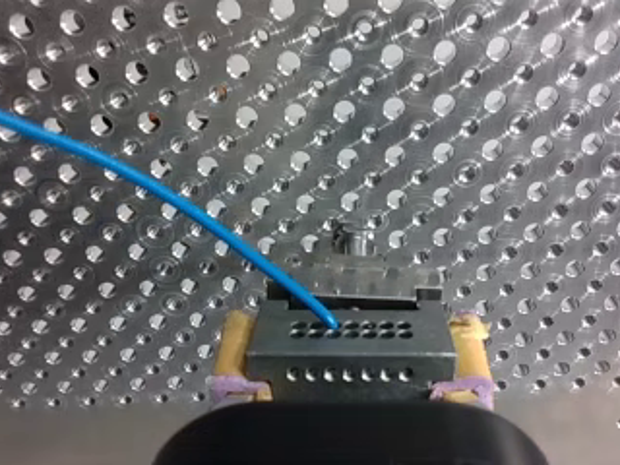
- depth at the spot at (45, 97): 24.0 cm
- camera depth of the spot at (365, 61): 22.2 cm
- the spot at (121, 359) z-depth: 30.3 cm
